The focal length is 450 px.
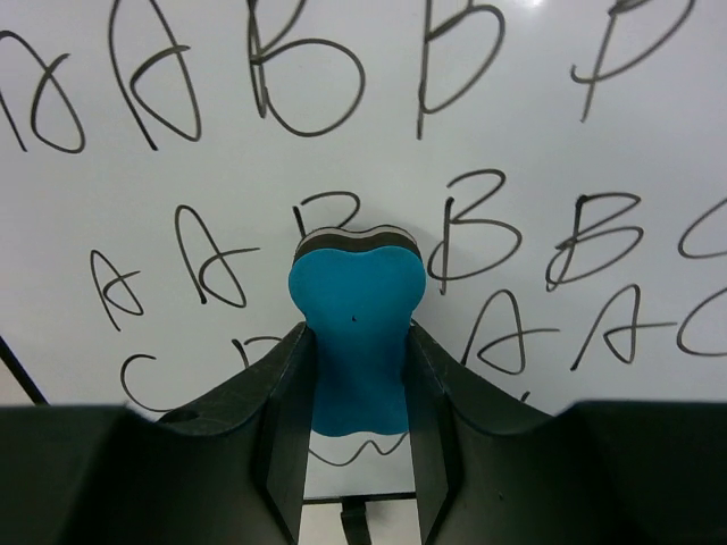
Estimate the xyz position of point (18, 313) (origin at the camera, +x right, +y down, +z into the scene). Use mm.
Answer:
(-135, 17, 174)

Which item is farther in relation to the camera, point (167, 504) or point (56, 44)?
point (56, 44)

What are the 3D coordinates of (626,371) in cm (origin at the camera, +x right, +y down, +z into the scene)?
(11.2, 4.2, 18.7)

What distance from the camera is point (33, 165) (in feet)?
0.469

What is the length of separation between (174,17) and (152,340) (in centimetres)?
12.0

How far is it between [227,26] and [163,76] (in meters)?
0.025

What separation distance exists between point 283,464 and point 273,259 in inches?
3.48

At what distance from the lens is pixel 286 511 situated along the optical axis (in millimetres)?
93

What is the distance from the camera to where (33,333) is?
17.9 centimetres

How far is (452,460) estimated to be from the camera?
6.9 centimetres

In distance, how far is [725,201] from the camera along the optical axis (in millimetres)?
148

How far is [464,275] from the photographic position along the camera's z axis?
16.8 cm

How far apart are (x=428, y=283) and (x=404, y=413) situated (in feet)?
0.162

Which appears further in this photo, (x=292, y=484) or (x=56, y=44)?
(x=56, y=44)

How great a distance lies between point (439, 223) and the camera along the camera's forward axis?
15.7cm

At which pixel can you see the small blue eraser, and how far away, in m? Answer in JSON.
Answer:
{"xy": [354, 329], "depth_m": 0.132}

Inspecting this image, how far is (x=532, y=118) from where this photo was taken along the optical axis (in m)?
0.138

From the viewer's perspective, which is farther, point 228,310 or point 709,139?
point 228,310
